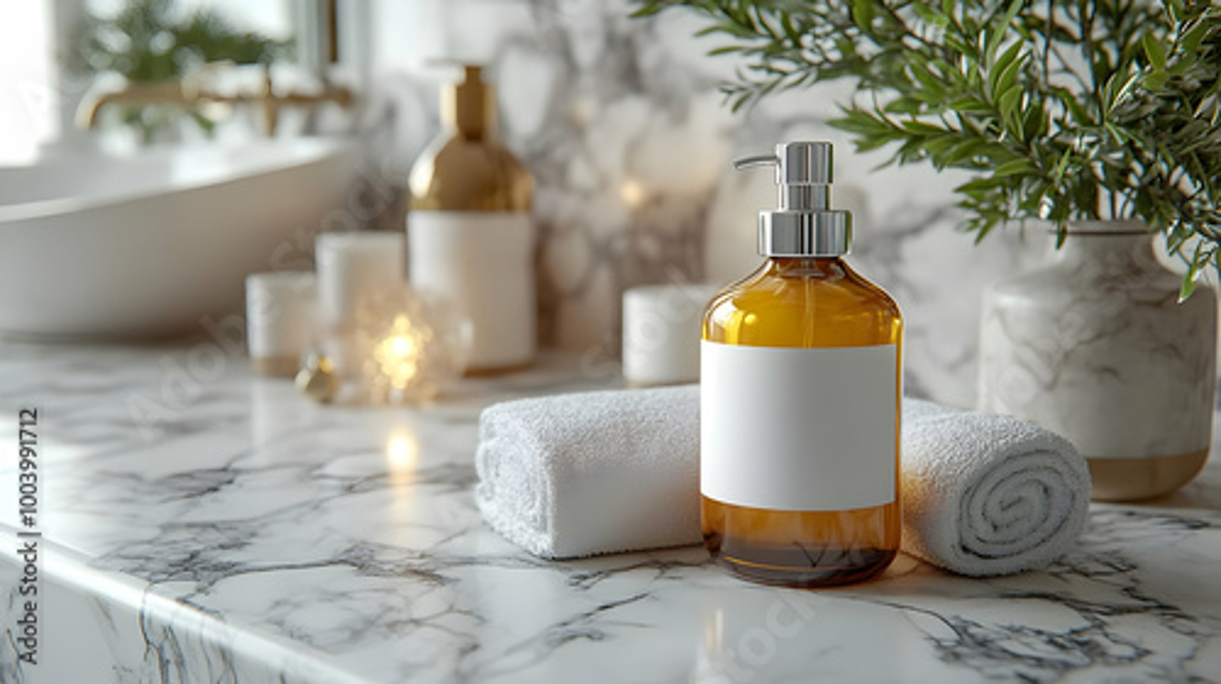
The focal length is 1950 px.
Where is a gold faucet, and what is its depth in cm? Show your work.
Pixel: (206, 98)
Edge pixels: (81, 101), (352, 96)
Span in pixels = √((352 - 81)² + (101 - 96)²) = 271 px
True span ≈ 23.2 cm
Distance = focal length × true span / span in pixels = 1950 × 23.2 / 271 = 166.9 cm
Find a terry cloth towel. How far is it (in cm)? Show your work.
Pixel: (658, 480)
Edge pixels: (477, 465), (1087, 494)
Span in pixels = √((1087 - 477)² + (494 - 465)²) = 611 px
True span ≈ 25.9 cm
Distance = focal length × true span / span in pixels = 1950 × 25.9 / 611 = 82.7 cm
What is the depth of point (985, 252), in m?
1.142
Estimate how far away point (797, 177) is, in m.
0.776
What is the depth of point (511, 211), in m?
1.335
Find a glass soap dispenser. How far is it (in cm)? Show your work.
Pixel: (799, 396)
Edge pixels: (799, 142), (799, 582)
Span in pixels = 582 - 142 = 440 px
True span ≈ 17.6 cm
Distance = focal length × true span / span in pixels = 1950 × 17.6 / 440 = 78.0 cm
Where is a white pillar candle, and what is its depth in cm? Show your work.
Pixel: (663, 333)
Edge pixels: (645, 384), (677, 287)
Span in pixels = √((677 - 645)² + (384 - 287)²) = 102 px
True span ≈ 6.3 cm
Distance = focal length × true span / span in pixels = 1950 × 6.3 / 102 = 120.4 cm
